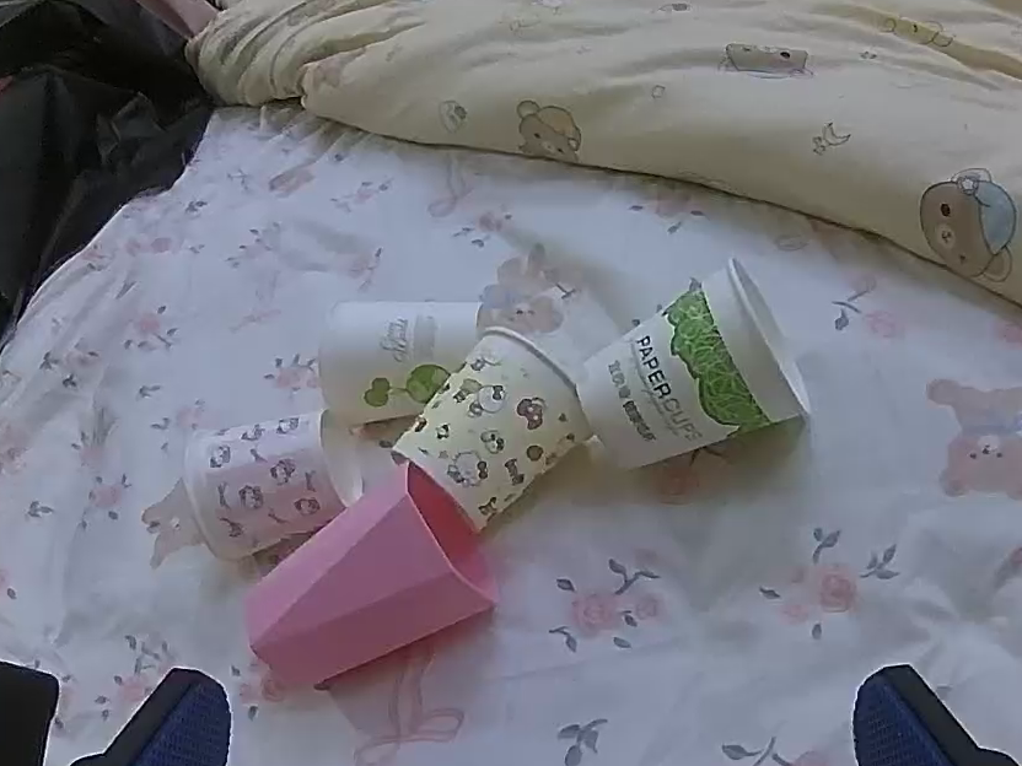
| the pink cup at column 386, row 576 length estimate | 10.6 cm |
| width (the pink cup at column 386, row 576) | 5.8 cm |
| the pink cup at column 386, row 576 camera range | 27.9 cm |
